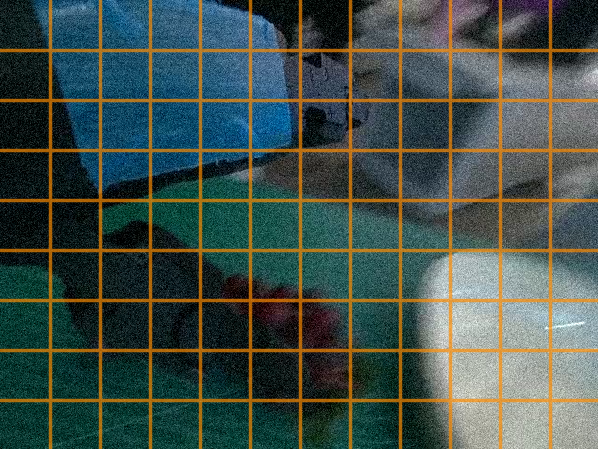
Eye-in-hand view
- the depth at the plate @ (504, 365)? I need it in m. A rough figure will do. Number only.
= 0.29
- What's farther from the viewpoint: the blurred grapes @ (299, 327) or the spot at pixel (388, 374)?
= spot at pixel (388, 374)
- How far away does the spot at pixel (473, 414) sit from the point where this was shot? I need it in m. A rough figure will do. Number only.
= 0.25
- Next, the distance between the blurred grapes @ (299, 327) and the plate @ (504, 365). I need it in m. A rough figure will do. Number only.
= 0.19
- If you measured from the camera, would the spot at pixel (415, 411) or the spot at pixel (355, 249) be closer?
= spot at pixel (415, 411)
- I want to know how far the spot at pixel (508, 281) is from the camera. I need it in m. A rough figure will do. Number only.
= 0.34
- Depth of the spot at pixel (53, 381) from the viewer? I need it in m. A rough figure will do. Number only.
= 0.21
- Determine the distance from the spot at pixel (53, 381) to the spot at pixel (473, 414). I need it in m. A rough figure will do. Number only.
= 0.27
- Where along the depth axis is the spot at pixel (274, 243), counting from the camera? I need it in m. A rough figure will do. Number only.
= 0.34
